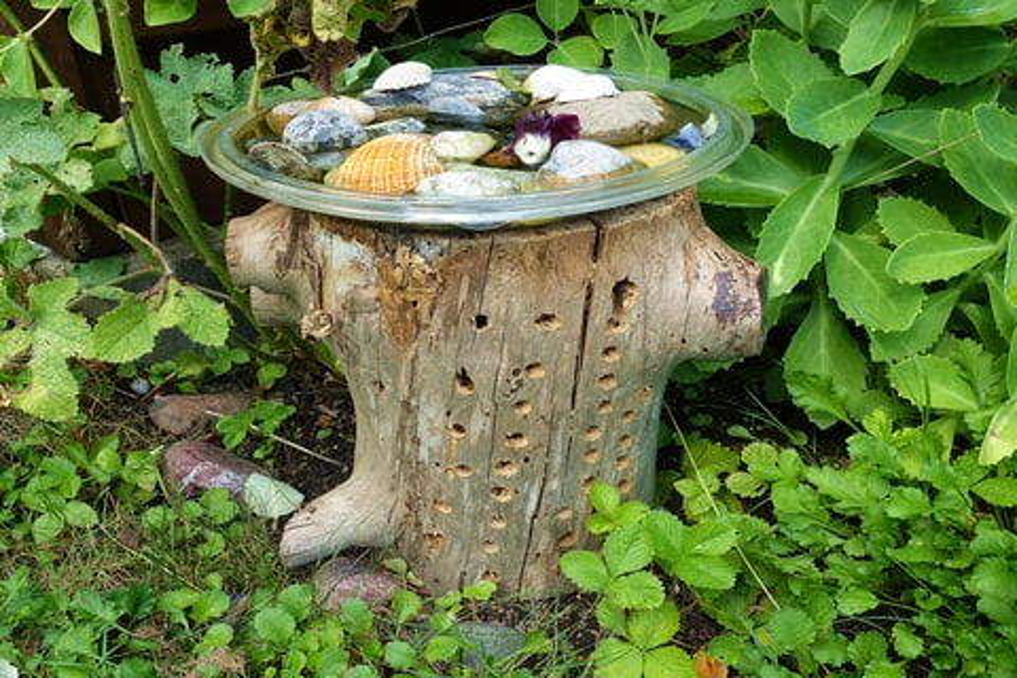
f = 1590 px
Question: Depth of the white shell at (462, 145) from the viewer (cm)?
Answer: 92.3 cm from the camera.

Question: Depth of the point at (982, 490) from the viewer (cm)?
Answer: 99.7 cm from the camera.

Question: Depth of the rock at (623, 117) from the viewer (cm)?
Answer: 94.6 cm from the camera.

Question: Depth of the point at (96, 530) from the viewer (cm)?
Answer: 107.3 cm from the camera.

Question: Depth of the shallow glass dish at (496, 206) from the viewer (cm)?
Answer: 83.9 cm from the camera.

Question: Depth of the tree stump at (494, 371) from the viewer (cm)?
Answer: 92.4 cm from the camera.

